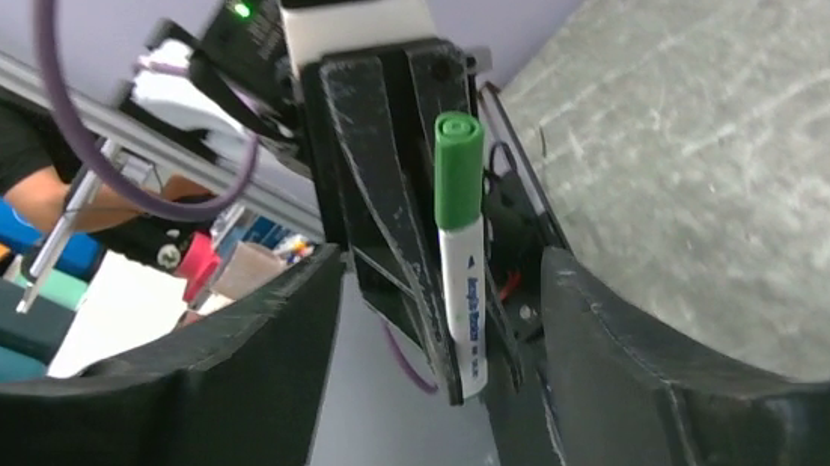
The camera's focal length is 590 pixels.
To grasp the green cap seen at x=460, y=133, the gripper must open about 1.2 cm.
In camera coordinates, the green cap seen at x=460, y=133 has a depth of 14.0 cm.
